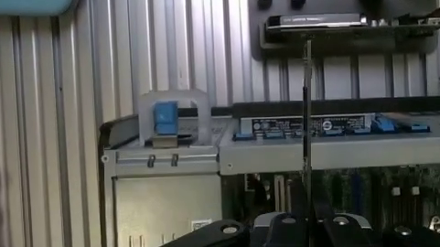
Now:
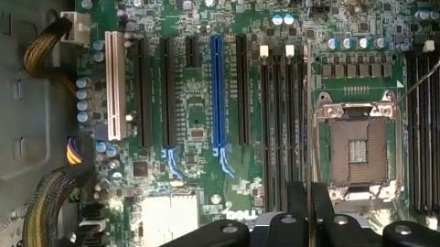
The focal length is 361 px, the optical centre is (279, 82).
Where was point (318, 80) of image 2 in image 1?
[431, 207]
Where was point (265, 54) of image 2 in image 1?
[398, 193]
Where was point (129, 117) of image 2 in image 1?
hidden
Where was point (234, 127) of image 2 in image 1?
hidden
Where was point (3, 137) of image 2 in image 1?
out of view
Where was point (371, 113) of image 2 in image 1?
out of view
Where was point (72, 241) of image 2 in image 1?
out of view
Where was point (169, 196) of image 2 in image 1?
out of view
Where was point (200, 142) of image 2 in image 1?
out of view
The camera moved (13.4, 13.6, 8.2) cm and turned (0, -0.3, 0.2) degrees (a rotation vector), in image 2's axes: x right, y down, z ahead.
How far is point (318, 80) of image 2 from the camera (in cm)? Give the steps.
Same point in image 1: (431, 207)
Lens distortion: small
Without the rotation = (431, 207) rotated by (0, 0.3, -0.2) degrees = (434, 207)
Shift in y = 207 - 80 = 127 px
Pixels from centre = 207 - 82 = 125 px
Depth = (focal length · move down - pixels from centre · move ahead) / shift = (361 · 13.6 - 125 · 8.2) / 127 = (4909.6 - 1025) / 127 = 3884.6 / 127 = 30.6 cm
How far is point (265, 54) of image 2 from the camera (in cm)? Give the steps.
Same point in image 1: (398, 193)
Lens distortion: small
Without the rotation = (398, 193) rotated by (0, 0.3, -0.2) degrees = (400, 193)
Shift in y = 193 - 54 = 139 px
Pixels from centre = 193 - 82 = 111 px
Depth = (focal length · move down - pixels from centre · move ahead) / shift = (361 · 13.6 - 111 · 8.2) / 139 = (4909.6 - 910.2) / 139 = 3999.4 / 139 = 28.8 cm
